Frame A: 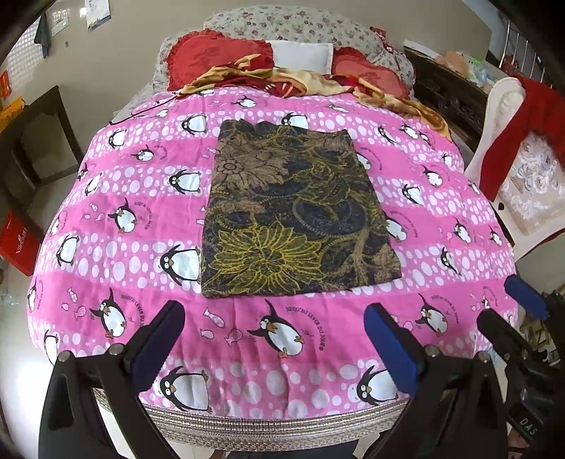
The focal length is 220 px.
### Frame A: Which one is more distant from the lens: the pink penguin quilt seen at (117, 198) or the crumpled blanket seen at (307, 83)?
the crumpled blanket

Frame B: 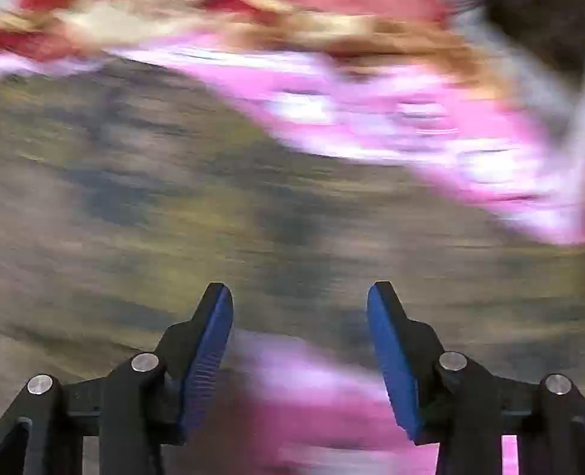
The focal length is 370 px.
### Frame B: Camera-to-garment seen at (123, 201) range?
~211 mm

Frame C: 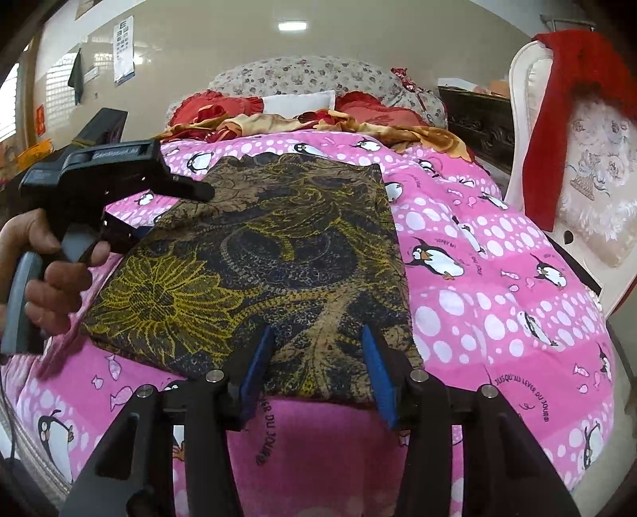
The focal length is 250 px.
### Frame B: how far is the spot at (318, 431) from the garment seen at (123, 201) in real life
~172 mm

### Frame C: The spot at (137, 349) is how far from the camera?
~103 mm

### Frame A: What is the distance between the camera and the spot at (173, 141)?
~338 mm

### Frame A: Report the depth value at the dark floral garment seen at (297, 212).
~240 mm

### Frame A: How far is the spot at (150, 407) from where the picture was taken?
~143 mm

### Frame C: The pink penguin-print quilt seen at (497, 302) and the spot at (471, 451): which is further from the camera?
the pink penguin-print quilt seen at (497, 302)

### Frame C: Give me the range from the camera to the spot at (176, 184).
~147 mm

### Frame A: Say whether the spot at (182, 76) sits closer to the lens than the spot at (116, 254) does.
no

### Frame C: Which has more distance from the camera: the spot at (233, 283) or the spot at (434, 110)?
the spot at (434, 110)

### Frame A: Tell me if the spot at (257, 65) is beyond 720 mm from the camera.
no

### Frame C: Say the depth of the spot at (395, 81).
~853 mm

